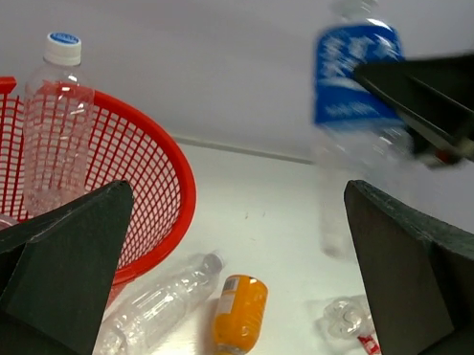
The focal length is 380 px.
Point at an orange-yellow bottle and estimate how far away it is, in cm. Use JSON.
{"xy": [237, 324], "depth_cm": 46.6}
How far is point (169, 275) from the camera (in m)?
0.53
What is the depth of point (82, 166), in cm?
41.1
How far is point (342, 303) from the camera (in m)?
0.58
